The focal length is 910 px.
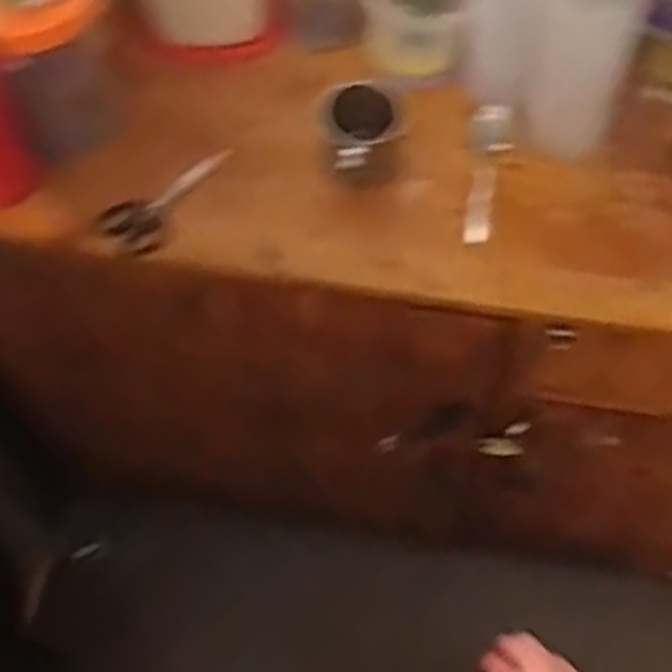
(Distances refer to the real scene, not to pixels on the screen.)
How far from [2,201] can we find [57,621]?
50.6cm

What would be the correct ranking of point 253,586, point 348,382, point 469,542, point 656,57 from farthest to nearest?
point 469,542 > point 253,586 > point 348,382 > point 656,57

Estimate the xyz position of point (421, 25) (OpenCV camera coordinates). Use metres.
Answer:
(0.090, -0.330, 0.934)

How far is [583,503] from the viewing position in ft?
4.104

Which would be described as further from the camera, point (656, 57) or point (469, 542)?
point (469, 542)

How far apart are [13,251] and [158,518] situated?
1.454 feet

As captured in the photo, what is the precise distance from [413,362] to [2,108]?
0.473 metres

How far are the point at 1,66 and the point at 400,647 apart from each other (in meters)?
0.797

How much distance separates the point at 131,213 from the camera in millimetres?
940

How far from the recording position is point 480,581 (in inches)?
53.89

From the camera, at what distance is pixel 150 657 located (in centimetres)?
113.7

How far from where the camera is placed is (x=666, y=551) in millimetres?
1308

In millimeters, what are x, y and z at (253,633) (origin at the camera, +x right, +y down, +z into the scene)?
(-91, 342, 1152)

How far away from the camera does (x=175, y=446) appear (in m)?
1.156

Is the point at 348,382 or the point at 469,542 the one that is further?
the point at 469,542

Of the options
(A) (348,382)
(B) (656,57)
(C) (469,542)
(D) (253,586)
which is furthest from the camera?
(C) (469,542)

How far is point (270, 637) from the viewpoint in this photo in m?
1.157

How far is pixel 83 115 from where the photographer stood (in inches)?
35.76

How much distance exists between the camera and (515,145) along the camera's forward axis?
0.939 m

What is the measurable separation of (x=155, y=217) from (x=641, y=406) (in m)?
0.546

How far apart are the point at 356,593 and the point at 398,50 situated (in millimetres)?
654

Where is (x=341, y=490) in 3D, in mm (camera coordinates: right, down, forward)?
(12, 184, 1163)

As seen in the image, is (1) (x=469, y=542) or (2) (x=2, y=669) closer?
(2) (x=2, y=669)
